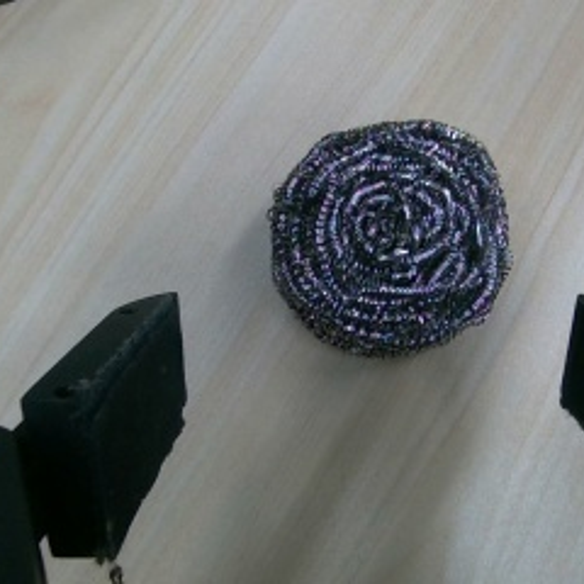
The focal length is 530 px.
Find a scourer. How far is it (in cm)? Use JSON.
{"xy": [392, 239], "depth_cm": 11.7}
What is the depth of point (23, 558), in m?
0.049
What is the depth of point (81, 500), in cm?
6.8
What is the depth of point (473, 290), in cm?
11.8
